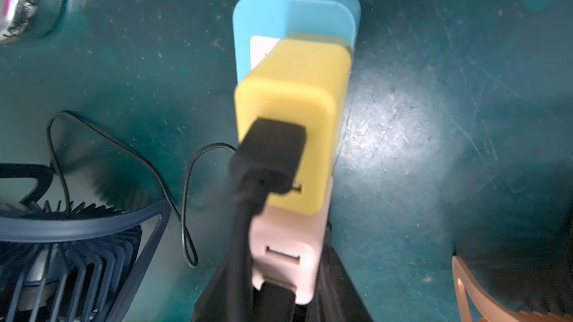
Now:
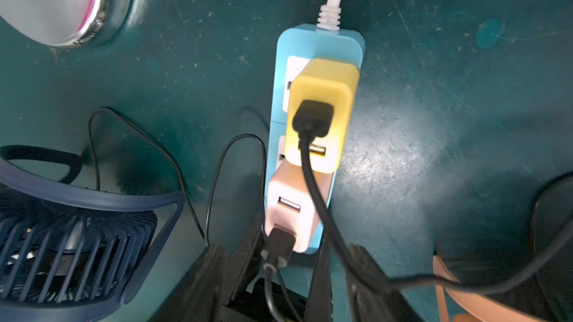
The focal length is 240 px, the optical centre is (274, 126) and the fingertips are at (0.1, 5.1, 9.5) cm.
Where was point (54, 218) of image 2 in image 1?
[11, 251]
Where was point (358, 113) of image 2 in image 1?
[365, 104]
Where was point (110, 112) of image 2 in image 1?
[70, 117]
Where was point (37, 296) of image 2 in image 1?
out of view
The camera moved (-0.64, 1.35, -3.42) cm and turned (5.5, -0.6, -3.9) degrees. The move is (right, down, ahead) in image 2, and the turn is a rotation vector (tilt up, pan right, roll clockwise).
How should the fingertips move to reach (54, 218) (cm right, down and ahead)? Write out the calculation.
Match in image 1: (11, 251)
Lens distortion: small
Without the rotation = (11, 251) rotated by (-5.5, 0.6, 3.9) degrees = (-6, 261)
Disparity in x = -6 - 54 = -60 px
Pixels from centre = -6 - 274 = -280 px
Depth = (focal length * move right - pixels from centre * move ahead) / disparity = (240 * (-0.64) - (-280) * (-3.42)) / (-60) = (-153.6 - 957.6) / (-60) = -1111.2 / (-60) = 18.5 cm
Right of the camera ≈ -17.0 cm
Down from the camera ≈ 6.6 cm
Offset = (right, down, depth) - fingertips = (-17.0, 6.6, 18.5) - (0.1, 5.1, 9.5) = (-17.1, 1.5, 9.0) cm
Between the fingers? no
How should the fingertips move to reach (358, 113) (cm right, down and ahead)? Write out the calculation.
Match in image 1: (365, 104)
Lens distortion: small
Without the rotation = (365, 104) rotated by (-5.5, 0.6, 3.9) degrees = (368, 133)
Disparity in y = 133 - 113 = 20 px
Pixels from centre = 133 - 126 = 7 px
Depth = (focal length * move down - pixels from centre * move ahead) / disparity = (240 * 1.35 - 7 * (-3.42)) / 20 = (324 - (-23.94)) / 20 = 347.94 / 20 = 17.4 cm
Right of the camera = (x - centre x) * depth / focal length = (358 - 274) * 17.4 / 240 = 6.1 cm
Down from the camera = (y - centre y) * depth / focal length = (113 - 126) * 17.4 / 240 = -0.9 cm
Offset = (right, down, depth) - fingertips = (6.1, -0.9, 17.4) - (0.1, 5.1, 9.5) = (6.0, -6.0, 7.9) cm
Between the fingers? no
